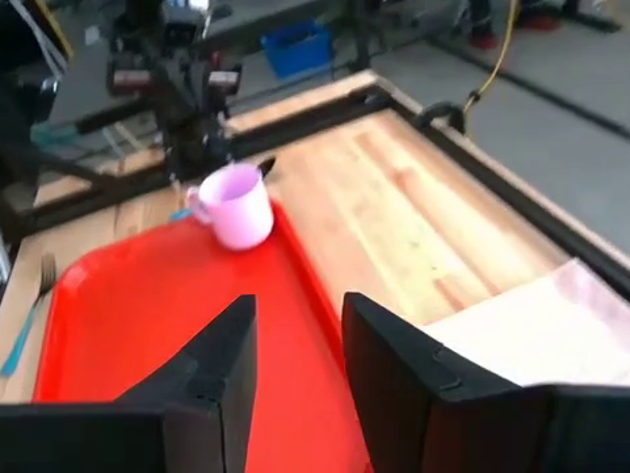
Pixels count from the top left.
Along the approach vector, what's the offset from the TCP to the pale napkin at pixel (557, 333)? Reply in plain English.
For the fingertips to be even with the pale napkin at pixel (557, 333), the arm must advance 240 mm.
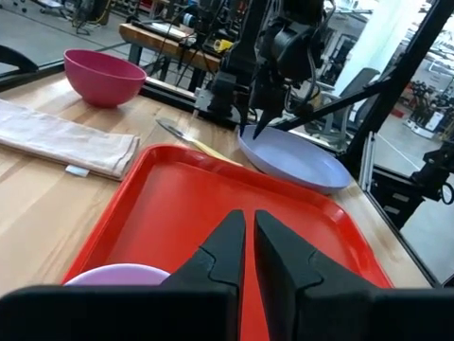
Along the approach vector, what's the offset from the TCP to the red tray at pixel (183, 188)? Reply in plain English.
For the fingertips to be even with the red tray at pixel (183, 188), the arm must advance 313 mm.
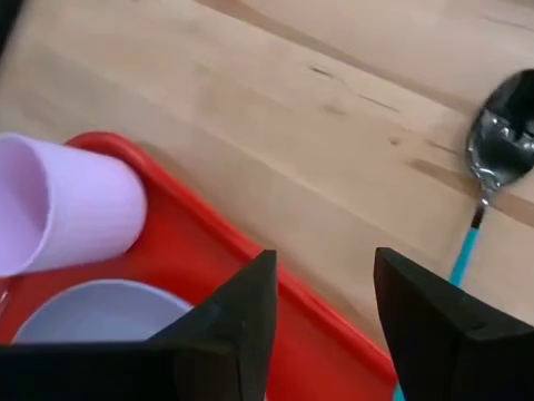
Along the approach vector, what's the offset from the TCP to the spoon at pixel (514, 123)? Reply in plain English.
For the fingertips to be even with the spoon at pixel (514, 123), the arm must advance 106 mm.
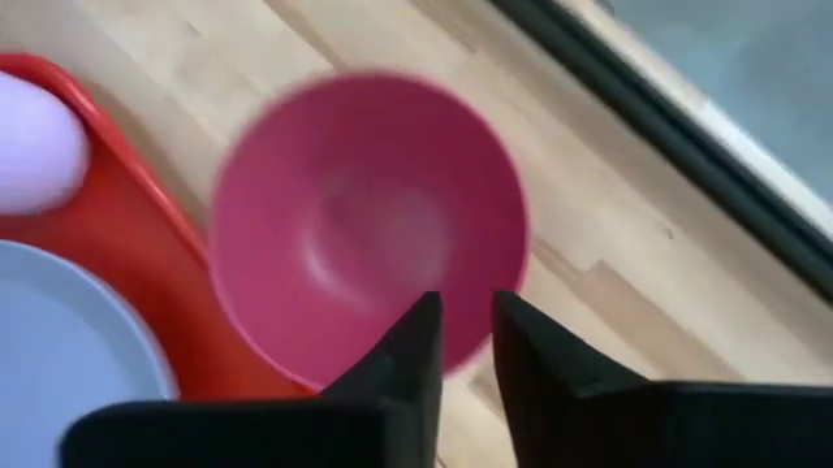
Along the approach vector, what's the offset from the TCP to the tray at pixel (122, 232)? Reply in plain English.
For the fingertips to be even with the tray at pixel (122, 232), the arm must advance 162 mm.
